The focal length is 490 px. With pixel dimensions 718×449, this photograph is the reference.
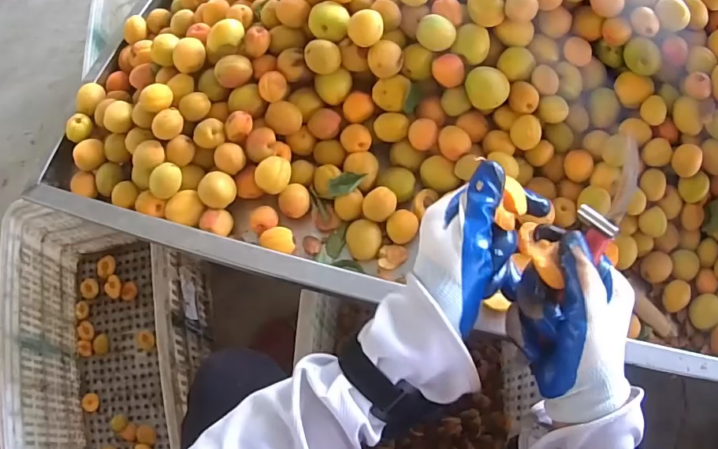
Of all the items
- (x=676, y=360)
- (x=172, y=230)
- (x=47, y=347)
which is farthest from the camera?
(x=47, y=347)

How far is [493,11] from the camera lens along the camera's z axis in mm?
512

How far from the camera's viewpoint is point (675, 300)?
472mm

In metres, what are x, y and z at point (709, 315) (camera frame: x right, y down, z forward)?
(0.414, 0.103, 0.451)

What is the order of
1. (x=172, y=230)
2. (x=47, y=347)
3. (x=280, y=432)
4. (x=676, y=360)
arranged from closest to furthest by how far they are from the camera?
(x=280, y=432), (x=676, y=360), (x=172, y=230), (x=47, y=347)

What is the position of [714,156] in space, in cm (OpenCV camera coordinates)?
(41.4, -8.1, 44.6)

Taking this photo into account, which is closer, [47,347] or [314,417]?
[314,417]

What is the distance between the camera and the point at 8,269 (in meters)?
0.71

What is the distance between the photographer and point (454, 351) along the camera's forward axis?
1.061 ft

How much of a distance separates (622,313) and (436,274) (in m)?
0.14

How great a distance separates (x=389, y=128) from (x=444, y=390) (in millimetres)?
318

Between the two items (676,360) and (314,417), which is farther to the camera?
(676,360)

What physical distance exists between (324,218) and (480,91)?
9.08 inches

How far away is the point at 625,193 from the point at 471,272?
0.424 ft

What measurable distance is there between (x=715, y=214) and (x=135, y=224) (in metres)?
0.69

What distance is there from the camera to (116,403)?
83.7cm

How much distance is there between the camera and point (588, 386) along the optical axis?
29.5 centimetres

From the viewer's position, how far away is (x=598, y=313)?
11.61 inches

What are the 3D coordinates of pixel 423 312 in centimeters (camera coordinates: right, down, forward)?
(4.3, 5.8, 31.8)

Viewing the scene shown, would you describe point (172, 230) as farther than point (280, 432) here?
Yes

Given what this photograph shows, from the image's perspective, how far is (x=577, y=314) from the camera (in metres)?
0.30

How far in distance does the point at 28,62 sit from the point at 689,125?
1.66 metres

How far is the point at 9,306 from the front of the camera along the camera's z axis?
0.69 m
